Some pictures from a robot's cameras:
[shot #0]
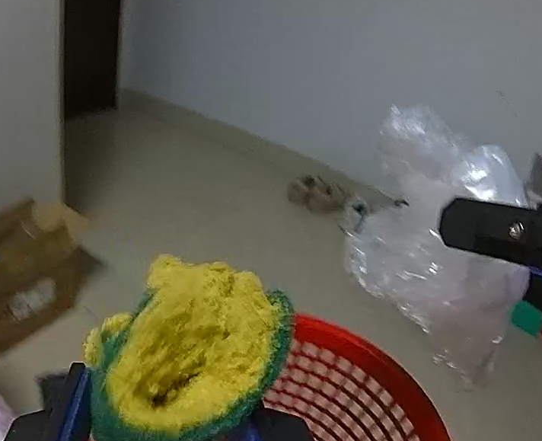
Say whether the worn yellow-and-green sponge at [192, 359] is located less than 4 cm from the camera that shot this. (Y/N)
N

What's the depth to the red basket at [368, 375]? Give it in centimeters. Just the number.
30

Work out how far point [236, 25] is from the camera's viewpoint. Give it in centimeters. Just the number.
189

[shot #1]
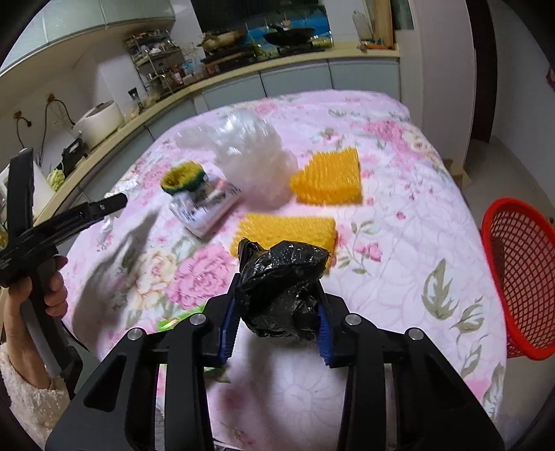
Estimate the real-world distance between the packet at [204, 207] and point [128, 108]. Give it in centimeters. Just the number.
132

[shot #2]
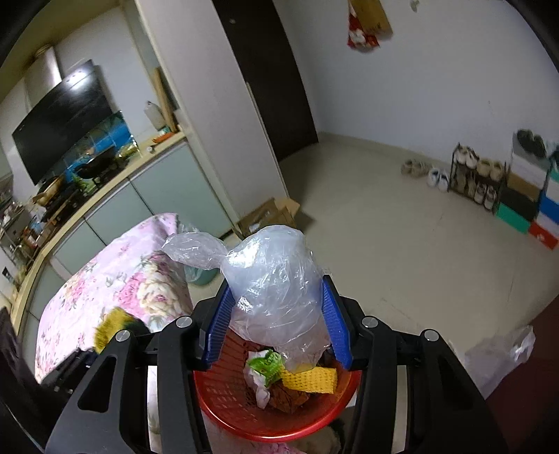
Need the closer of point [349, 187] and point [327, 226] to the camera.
point [327, 226]

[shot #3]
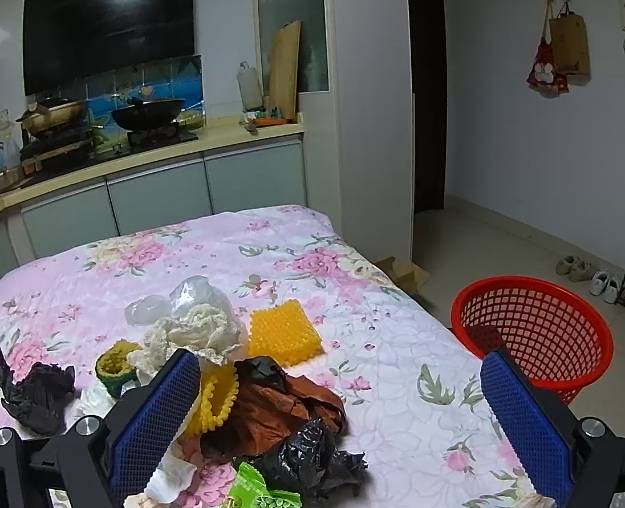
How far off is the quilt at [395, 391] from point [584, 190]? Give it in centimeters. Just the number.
194

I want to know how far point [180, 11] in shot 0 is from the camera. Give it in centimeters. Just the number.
199

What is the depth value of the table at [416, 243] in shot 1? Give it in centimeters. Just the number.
14

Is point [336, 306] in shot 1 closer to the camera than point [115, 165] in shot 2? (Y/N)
Y

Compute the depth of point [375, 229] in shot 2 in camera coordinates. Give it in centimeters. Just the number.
111

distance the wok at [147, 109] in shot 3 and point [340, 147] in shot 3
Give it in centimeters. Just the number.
74

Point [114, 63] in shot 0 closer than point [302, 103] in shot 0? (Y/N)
N

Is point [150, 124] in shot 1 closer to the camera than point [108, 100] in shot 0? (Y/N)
Y

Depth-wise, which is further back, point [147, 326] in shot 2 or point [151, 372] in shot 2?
point [147, 326] in shot 2

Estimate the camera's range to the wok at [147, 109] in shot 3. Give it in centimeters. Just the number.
113

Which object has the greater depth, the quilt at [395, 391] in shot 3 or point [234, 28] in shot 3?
point [234, 28] in shot 3

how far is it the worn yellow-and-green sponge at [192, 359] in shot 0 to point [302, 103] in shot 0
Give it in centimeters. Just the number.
191

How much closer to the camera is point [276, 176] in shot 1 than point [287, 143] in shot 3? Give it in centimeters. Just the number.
108

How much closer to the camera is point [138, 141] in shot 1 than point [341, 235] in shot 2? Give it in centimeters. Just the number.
46

